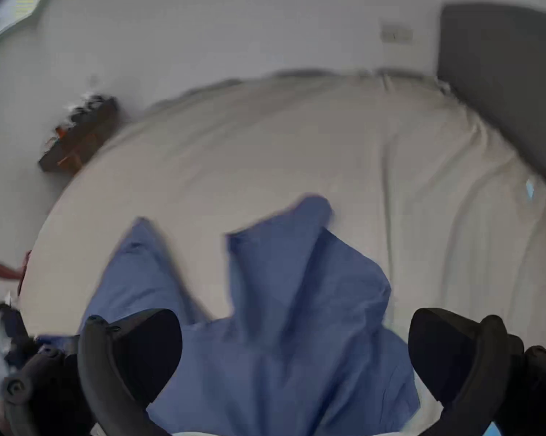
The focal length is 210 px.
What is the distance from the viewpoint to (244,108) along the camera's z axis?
57.6 centimetres

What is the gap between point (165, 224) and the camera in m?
0.349

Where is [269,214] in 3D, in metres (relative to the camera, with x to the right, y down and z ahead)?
(-0.005, -0.006, 0.305)

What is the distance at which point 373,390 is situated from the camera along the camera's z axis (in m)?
0.137

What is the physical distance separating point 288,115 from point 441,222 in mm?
425

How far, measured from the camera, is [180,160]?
47.4 cm

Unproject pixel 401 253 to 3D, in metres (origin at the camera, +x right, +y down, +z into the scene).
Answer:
(0.156, 0.045, 0.217)

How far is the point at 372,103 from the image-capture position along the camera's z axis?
1.476 ft

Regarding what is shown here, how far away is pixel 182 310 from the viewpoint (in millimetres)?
240

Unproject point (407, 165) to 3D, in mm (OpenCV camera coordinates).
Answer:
(229, -91, 297)

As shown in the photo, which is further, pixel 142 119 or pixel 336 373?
pixel 142 119

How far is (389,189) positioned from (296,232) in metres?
0.157

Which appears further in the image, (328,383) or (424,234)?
(424,234)

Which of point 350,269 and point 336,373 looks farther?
point 350,269

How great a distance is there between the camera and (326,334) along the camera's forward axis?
0.608 ft

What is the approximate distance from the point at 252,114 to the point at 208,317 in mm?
511

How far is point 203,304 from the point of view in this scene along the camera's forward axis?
0.243 metres

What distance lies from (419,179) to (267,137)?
1.048 feet

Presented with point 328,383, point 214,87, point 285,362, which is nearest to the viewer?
point 328,383

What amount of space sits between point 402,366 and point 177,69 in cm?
155.0

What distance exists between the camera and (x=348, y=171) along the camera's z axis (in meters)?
0.319

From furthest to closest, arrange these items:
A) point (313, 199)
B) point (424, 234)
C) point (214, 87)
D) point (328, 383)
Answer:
point (214, 87), point (313, 199), point (424, 234), point (328, 383)

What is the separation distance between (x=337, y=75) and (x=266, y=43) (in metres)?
0.497
